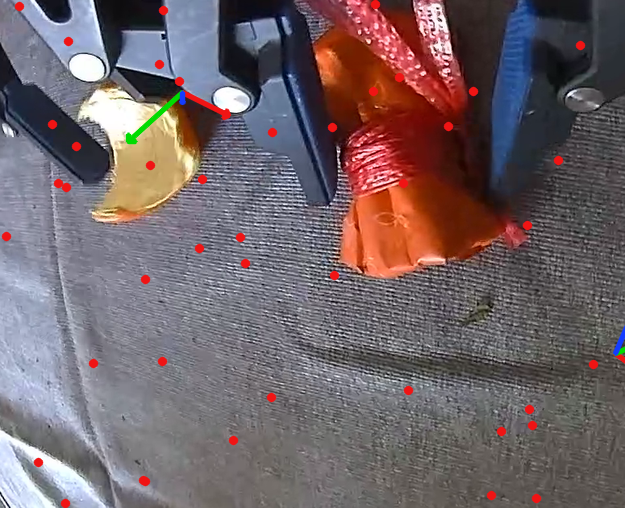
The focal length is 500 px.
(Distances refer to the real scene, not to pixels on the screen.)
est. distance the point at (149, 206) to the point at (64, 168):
4.8cm
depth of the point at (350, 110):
11.7cm
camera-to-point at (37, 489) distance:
32.2cm
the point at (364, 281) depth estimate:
14.8cm
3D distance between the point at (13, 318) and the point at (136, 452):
12.7cm
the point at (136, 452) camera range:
22.9cm
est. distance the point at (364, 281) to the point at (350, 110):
5.4cm
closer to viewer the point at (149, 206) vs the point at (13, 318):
the point at (149, 206)
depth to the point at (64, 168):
18.1cm
